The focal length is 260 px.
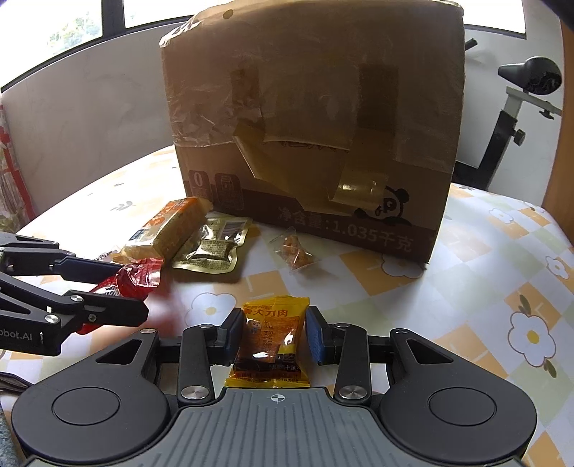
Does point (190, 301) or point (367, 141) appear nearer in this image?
point (367, 141)

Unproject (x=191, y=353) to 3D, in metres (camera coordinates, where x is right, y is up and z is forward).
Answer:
(-0.026, -0.032, 0.076)

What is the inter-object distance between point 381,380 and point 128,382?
12.7cm

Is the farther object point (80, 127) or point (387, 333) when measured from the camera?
point (80, 127)

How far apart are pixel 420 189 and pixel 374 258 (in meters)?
0.075

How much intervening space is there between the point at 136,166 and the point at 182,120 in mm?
352

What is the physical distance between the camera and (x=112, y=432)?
38 mm

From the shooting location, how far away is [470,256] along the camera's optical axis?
21.6 cm

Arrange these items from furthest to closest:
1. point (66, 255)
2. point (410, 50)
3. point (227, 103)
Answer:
point (227, 103) → point (66, 255) → point (410, 50)

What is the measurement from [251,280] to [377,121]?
15.6cm

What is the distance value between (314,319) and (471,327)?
5.33 inches

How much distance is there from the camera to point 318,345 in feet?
0.323

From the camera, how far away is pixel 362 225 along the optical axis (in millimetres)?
221

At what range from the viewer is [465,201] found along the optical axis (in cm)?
30.9

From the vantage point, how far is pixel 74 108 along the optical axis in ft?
2.601

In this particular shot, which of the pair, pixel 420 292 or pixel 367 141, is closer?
pixel 367 141

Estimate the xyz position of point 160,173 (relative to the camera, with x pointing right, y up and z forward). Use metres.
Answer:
(-0.216, 0.144, 0.460)

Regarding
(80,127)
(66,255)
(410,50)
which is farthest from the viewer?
(80,127)

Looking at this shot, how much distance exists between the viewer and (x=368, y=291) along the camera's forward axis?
0.197 meters

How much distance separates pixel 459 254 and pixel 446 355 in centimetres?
20.1

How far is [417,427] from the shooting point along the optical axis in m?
0.042

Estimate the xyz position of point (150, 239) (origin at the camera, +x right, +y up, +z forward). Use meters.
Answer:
(-0.110, 0.009, 0.220)

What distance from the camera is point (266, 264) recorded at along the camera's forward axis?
0.231 metres
